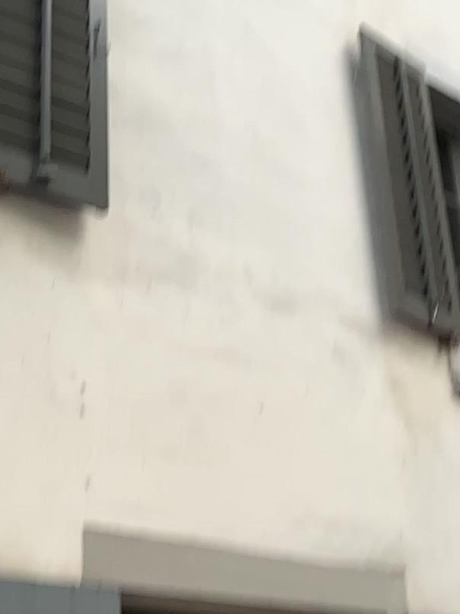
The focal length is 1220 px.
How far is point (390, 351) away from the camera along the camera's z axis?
16.8ft

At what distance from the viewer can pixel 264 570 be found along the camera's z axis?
13.9 feet

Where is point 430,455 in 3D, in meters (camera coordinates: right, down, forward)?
(0.79, 0.58, 5.07)

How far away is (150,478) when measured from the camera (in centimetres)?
393

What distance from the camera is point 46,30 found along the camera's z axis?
13.2ft

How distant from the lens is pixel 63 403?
3.75 metres

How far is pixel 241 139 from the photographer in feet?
15.8

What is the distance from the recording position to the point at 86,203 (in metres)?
3.99

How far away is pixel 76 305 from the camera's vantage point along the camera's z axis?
12.7 feet

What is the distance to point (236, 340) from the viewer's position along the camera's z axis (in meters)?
4.43
